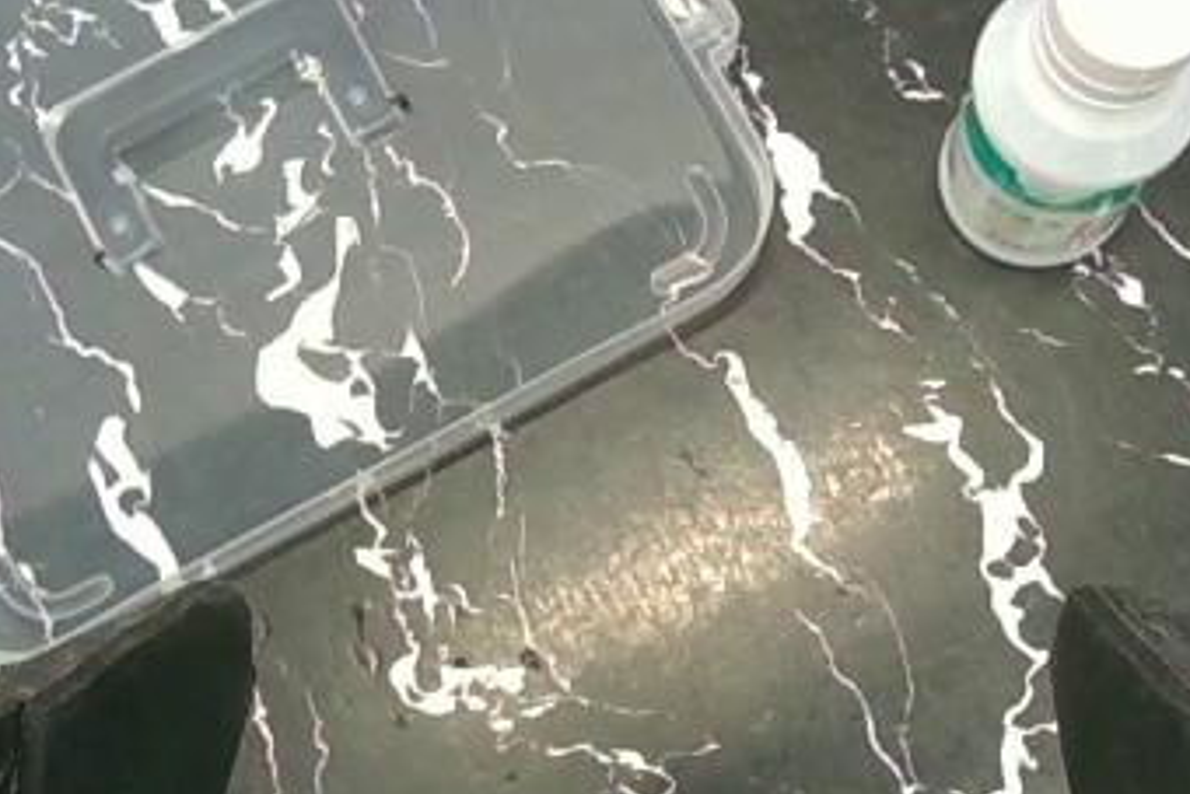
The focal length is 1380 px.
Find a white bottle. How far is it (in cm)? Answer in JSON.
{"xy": [1090, 82], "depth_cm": 24.5}
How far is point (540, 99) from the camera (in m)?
0.340
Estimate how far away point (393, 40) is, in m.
0.343
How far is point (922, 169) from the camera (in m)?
0.335
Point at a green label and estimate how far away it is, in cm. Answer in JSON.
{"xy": [988, 159], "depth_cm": 28.4}
